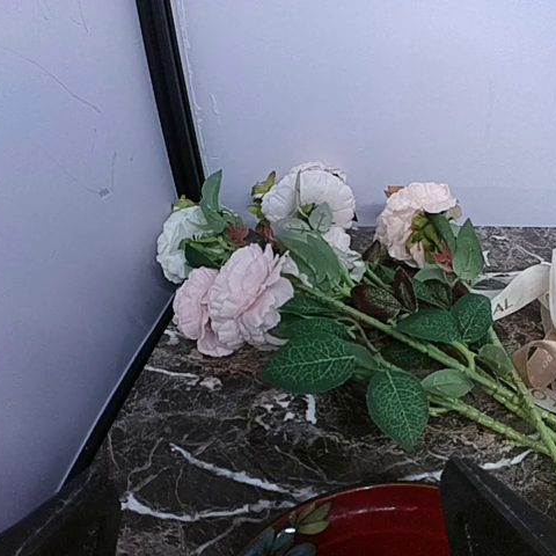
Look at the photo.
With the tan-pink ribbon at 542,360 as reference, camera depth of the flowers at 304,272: farther.
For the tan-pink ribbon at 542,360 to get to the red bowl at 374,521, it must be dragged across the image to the left.
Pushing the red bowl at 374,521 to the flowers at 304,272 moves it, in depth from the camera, farther
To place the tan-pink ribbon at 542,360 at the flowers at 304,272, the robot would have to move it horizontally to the left in the image.
